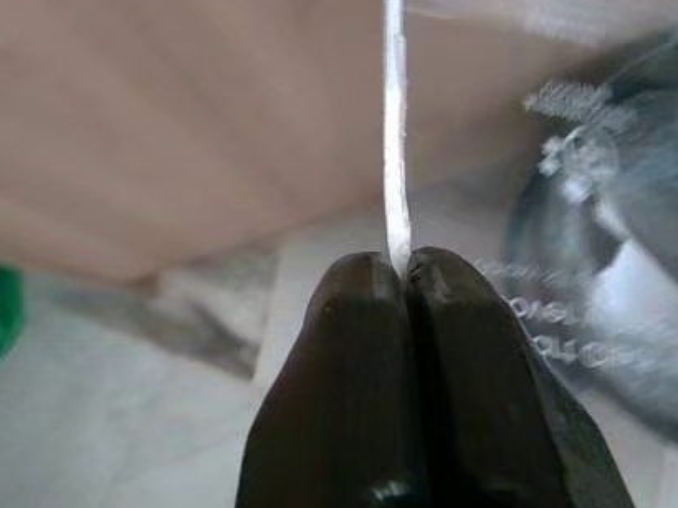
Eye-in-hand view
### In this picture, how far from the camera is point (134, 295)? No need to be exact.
86 centimetres

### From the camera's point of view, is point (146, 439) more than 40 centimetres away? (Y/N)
Y

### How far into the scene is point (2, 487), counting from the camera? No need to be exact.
85 centimetres

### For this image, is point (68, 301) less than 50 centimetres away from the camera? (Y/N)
N

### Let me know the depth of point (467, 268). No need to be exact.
9 centimetres

